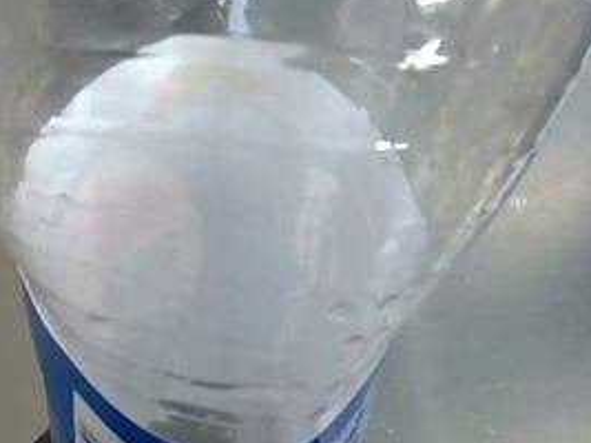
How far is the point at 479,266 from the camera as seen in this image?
1.830ft

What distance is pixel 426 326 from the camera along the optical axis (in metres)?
0.531

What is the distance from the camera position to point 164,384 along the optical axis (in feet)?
0.215

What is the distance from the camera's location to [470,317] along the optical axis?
54.4 centimetres

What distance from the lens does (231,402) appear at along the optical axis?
66 millimetres

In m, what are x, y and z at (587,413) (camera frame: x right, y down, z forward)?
(0.179, 0.119, 0.549)

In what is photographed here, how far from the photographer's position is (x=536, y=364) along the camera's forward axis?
0.549m

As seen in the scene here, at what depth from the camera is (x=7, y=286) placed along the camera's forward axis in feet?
1.501

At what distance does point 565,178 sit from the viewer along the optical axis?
1.979 ft

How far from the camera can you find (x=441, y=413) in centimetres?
51.6
